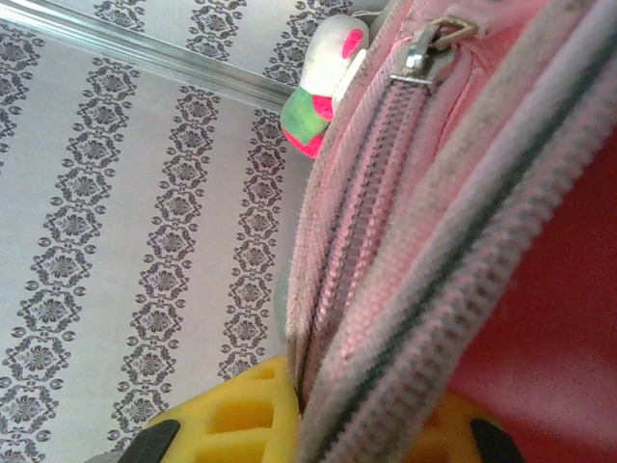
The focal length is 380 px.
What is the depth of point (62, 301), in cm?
50.5
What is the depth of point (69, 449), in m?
0.471
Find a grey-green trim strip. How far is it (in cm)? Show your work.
Pixel: (170, 62)
Opposite edges: (138, 67), (149, 37)
Size in pixels = sqrt((149 - 138)**2 + (67 - 37)**2) = 32 px
Actual size ~ 5.1 cm
Depth = focal length * actual size / size in pixels = 380 * 5.1 / 32 = 60.6 cm
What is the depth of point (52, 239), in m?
0.517
